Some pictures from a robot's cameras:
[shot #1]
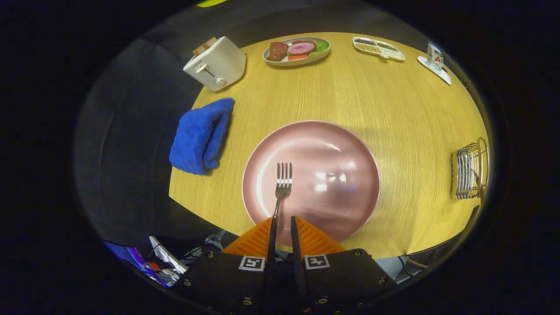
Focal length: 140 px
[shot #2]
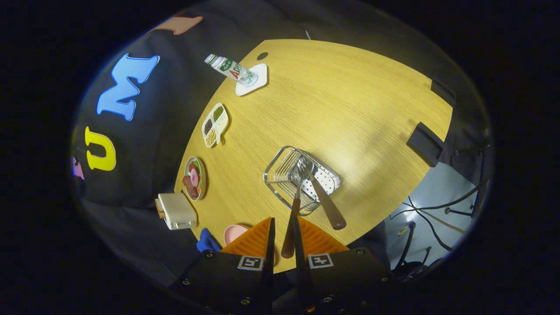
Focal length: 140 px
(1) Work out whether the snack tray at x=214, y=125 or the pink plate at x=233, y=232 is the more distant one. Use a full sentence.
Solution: Given the snack tray at x=214, y=125 and the pink plate at x=233, y=232, the farther one from the lens is the snack tray.
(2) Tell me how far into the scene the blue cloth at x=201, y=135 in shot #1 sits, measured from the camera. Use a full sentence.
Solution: Relative to the camera, the blue cloth at x=201, y=135 in shot #1 sits at a depth of 22.8cm.
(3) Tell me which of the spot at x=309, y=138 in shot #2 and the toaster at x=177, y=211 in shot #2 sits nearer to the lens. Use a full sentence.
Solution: Of the spot at x=309, y=138 in shot #2 and the toaster at x=177, y=211 in shot #2, the one in front from the camera's view is the spot at x=309, y=138 in shot #2.
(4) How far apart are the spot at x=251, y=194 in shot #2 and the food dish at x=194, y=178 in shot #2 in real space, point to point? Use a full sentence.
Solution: The vector from the spot at x=251, y=194 in shot #2 to the food dish at x=194, y=178 in shot #2 has a length of 31.3cm.
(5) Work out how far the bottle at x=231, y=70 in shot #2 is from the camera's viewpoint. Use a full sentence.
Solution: Along the camera's viewing axis, the bottle at x=231, y=70 in shot #2 is 35.5cm out.
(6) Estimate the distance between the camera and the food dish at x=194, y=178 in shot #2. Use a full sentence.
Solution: The z-distance from the camera to the food dish at x=194, y=178 in shot #2 is 50.5cm.
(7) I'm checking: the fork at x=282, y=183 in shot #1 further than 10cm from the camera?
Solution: yes
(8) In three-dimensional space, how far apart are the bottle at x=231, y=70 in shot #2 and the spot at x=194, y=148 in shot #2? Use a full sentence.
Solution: In the real scene, the bottle at x=231, y=70 in shot #2 and the spot at x=194, y=148 in shot #2 are separated by 46.0cm, point to point.
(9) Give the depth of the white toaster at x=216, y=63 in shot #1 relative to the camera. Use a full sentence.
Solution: The white toaster at x=216, y=63 in shot #1 appears at a camera distance of 22.6cm.
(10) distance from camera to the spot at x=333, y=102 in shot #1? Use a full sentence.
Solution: In camera coordinates, the spot at x=333, y=102 in shot #1 has a depth of 22.1cm.
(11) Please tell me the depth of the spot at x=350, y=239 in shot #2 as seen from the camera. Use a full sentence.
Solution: From where the picture was taken, the spot at x=350, y=239 in shot #2 is about 22.2cm away.
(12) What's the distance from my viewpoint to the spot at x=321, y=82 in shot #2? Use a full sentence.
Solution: Judging by eye, the spot at x=321, y=82 in shot #2 is 30.5cm from the camera.
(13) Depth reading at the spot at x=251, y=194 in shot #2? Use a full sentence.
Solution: From the lens, the spot at x=251, y=194 in shot #2 is about 36.8cm away.
